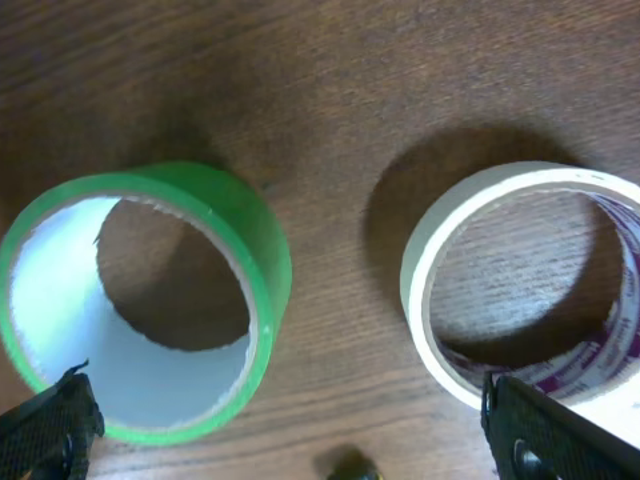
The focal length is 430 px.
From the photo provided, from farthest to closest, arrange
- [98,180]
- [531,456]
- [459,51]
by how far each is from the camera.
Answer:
[459,51] > [98,180] > [531,456]

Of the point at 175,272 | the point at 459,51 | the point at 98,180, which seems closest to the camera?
the point at 98,180

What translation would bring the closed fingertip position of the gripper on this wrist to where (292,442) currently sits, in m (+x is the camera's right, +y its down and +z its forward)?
(-0.006, 0.057, 0.101)

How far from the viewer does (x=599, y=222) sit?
0.537 feet

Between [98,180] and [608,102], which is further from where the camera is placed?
[608,102]

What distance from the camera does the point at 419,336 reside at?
0.151 meters

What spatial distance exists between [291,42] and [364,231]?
0.074 metres

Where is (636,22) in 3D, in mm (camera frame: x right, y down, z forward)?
(103, -71, 147)

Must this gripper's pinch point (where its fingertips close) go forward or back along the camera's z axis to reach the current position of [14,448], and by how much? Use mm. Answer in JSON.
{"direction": "back", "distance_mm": 30}

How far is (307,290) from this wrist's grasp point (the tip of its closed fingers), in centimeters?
8.3

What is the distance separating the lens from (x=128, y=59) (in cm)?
15.6

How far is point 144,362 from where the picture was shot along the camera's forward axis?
0.564 feet

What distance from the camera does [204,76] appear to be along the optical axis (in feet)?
0.513

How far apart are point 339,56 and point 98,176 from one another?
91 mm

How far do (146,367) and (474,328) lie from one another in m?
0.132

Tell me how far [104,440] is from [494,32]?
239 millimetres

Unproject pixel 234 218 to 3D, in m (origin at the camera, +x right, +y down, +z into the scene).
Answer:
(-0.026, -0.007, 0.128)

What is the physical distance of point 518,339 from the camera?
17.7cm

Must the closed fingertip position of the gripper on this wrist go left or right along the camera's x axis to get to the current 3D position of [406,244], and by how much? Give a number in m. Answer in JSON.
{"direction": "right", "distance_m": 0.039}

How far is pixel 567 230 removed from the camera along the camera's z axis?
0.542ft

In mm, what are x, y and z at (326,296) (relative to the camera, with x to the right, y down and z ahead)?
(2, 23, 177)

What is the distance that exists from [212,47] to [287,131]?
0.040m

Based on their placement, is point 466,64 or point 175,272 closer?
point 466,64

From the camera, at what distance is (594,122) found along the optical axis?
0.509ft

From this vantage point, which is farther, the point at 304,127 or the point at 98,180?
the point at 304,127

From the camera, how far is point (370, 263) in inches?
6.77

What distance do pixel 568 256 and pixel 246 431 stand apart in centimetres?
15.3
